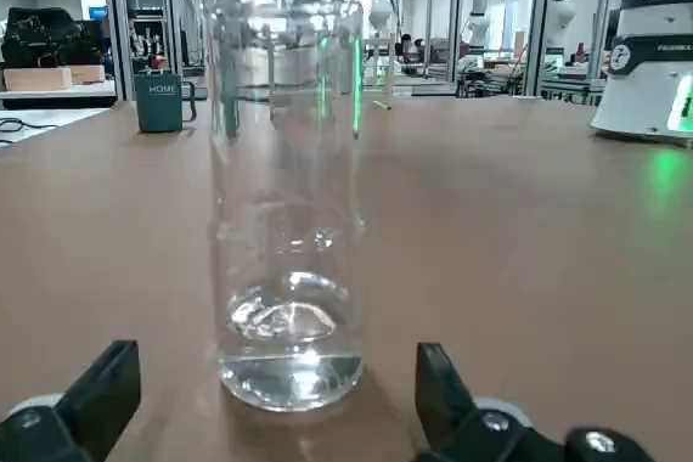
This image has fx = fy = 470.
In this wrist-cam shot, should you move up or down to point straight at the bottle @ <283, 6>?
up
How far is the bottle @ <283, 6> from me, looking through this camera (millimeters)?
143
